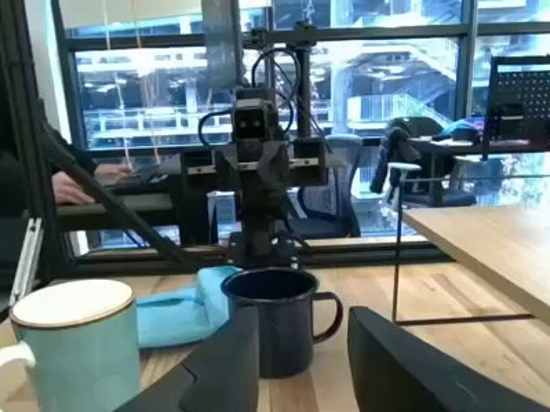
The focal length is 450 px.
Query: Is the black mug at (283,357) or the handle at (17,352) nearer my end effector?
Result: Between the black mug at (283,357) and the handle at (17,352), the closer to the fingers is the handle.
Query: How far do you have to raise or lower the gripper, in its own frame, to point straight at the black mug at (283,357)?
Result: The up/down move of the end effector in its own frame that lines it up with the black mug at (283,357) is 0.207 m down.
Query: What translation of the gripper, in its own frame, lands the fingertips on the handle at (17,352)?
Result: In the end effector's own frame, reaching the handle at (17,352) takes a move of 0.194 m left, 0.130 m down and 0.181 m forward.
